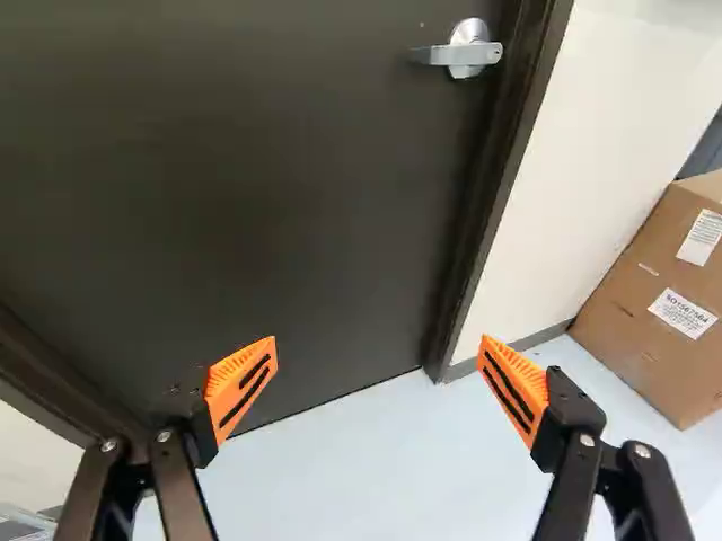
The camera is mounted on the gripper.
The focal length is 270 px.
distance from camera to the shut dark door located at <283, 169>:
46.5 cm
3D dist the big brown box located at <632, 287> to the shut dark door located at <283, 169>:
122.2 cm
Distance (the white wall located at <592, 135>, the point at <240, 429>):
126.1 cm
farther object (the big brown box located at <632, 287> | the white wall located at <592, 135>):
the big brown box
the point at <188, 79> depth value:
35.7 cm
